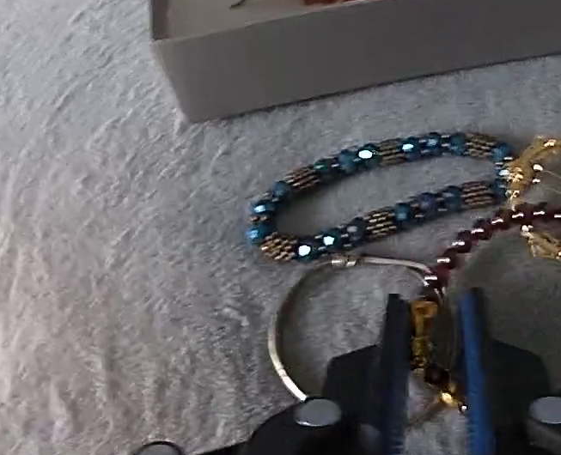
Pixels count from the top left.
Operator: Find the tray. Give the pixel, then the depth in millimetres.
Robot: (481, 61), 159 mm
